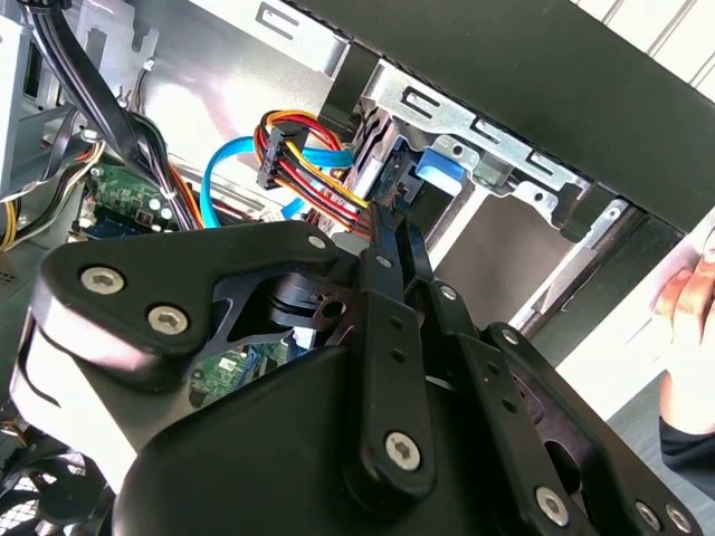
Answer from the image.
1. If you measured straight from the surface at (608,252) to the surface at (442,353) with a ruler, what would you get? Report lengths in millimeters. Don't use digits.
ninety-one millimetres
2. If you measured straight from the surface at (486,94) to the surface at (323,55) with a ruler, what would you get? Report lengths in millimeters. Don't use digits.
forty-nine millimetres
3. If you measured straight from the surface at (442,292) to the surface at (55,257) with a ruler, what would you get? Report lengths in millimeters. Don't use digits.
ninety millimetres
